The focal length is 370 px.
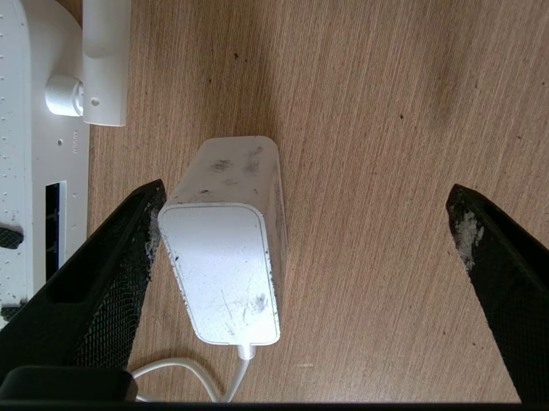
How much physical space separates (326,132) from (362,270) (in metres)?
0.066

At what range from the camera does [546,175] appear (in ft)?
0.499

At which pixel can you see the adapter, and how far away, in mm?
(224, 251), 95 mm

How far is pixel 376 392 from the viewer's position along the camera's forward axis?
7.20 inches

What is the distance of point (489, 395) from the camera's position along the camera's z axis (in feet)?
0.567

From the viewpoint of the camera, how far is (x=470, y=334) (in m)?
0.170

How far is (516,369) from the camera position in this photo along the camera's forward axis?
8.4 centimetres

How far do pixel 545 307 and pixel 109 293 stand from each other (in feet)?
0.290

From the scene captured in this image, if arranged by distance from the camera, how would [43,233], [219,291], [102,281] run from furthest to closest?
1. [43,233]
2. [219,291]
3. [102,281]

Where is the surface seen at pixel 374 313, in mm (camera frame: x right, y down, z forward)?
(48, 51, 176)

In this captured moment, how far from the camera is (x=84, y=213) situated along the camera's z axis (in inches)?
6.71

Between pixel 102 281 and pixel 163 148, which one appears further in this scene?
pixel 163 148

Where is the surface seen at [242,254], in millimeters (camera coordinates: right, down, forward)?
(-8, 13, 95)

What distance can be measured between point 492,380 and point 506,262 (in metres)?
0.120

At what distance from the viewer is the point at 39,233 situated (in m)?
0.141

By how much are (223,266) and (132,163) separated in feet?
0.309

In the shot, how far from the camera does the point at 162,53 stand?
156mm

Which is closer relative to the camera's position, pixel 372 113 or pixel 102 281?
pixel 102 281
